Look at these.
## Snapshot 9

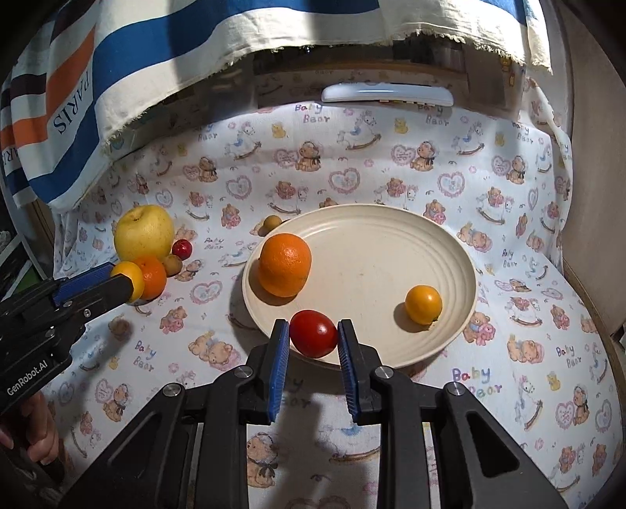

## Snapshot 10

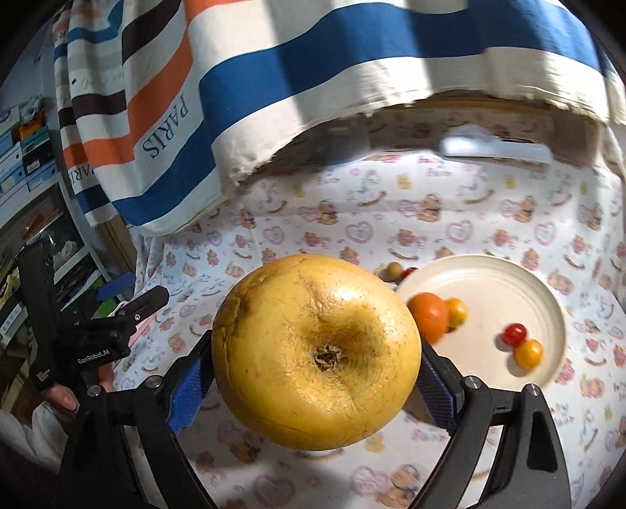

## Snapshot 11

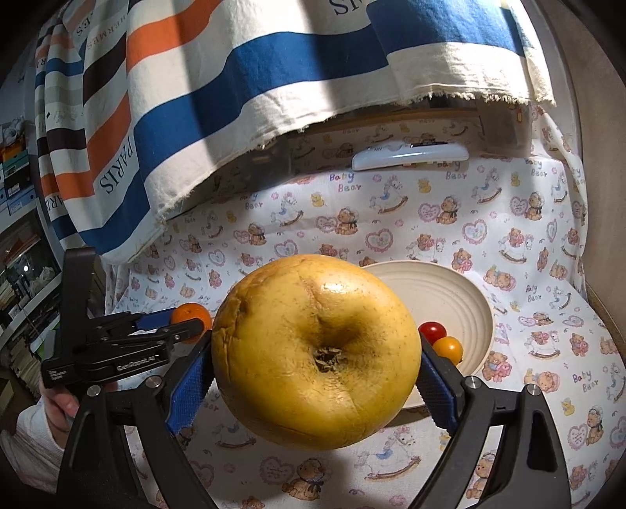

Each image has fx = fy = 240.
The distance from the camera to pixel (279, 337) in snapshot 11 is seven centimetres.
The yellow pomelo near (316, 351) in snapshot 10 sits eight centimetres from the camera.
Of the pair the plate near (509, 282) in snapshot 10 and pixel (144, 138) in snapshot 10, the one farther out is pixel (144, 138) in snapshot 10.
